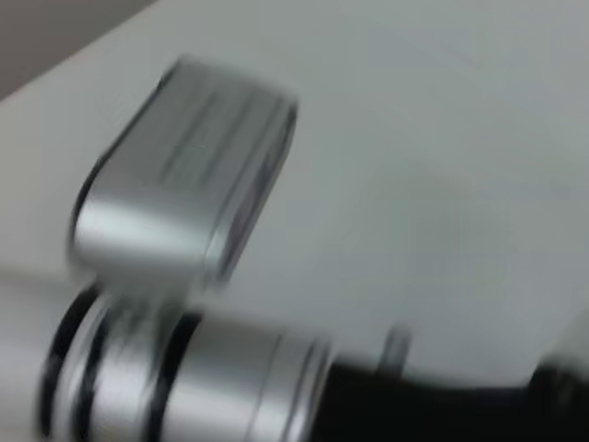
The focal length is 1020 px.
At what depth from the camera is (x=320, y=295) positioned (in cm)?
56.5

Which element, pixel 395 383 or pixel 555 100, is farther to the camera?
pixel 555 100

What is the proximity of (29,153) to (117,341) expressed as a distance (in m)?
0.444

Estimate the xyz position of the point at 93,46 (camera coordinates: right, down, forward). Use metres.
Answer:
(-0.158, -0.138, 0.824)

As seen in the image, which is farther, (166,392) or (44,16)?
(44,16)

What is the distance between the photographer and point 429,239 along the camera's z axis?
557 millimetres

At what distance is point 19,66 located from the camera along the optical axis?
3.610 feet

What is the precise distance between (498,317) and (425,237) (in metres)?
0.071

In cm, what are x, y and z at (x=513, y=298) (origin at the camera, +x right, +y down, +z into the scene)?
(11.0, 3.9, 51.0)

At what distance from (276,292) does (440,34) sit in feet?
0.687

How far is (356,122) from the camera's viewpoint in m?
0.640

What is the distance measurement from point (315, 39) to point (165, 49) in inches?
5.17

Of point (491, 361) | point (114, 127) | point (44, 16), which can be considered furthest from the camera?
point (44, 16)

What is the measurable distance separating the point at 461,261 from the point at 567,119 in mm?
108

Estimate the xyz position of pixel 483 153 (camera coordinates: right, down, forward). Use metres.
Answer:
(0.108, -0.039, 0.580)

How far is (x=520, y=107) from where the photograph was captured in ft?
1.935

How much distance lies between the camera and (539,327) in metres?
0.493

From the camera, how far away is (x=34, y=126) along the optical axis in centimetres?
78.6

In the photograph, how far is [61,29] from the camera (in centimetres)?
109.8

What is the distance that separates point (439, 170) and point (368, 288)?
0.280 feet

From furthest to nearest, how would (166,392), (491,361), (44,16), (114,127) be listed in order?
1. (44,16)
2. (114,127)
3. (491,361)
4. (166,392)

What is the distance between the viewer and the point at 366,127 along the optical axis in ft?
2.081

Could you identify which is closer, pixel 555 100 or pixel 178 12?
pixel 555 100
